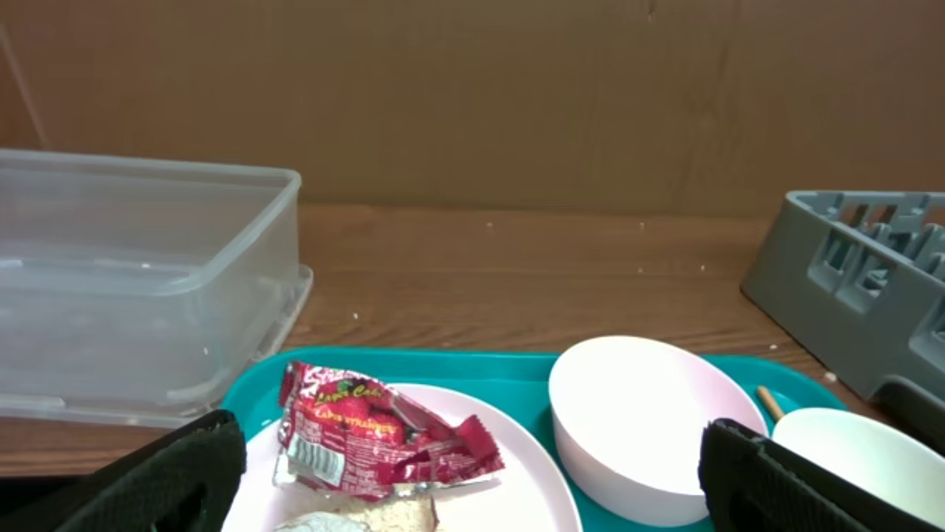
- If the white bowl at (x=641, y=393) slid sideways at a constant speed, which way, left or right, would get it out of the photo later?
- left
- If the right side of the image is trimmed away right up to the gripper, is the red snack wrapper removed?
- no
